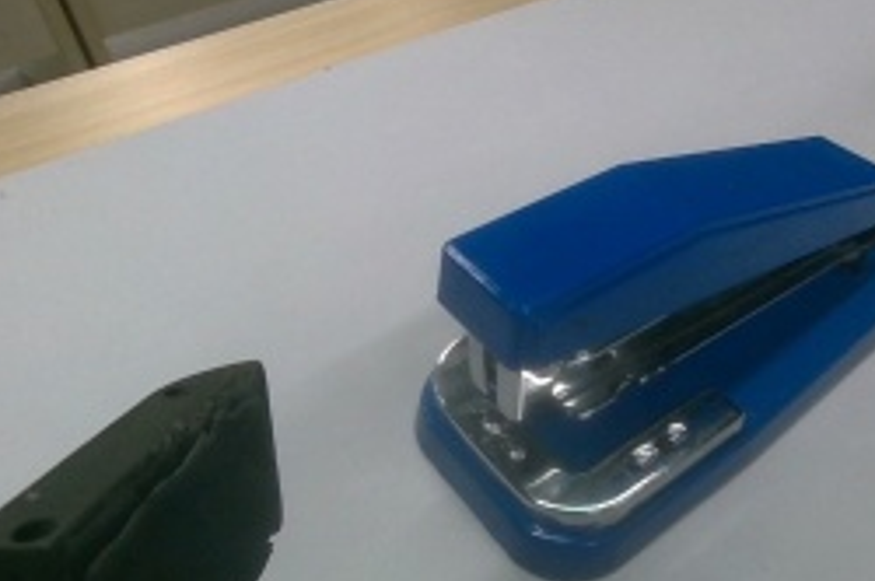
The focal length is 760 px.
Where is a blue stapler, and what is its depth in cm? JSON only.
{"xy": [673, 299], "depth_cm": 13.6}
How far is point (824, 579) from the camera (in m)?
0.144
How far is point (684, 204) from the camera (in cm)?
13.4
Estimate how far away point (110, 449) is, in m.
0.070
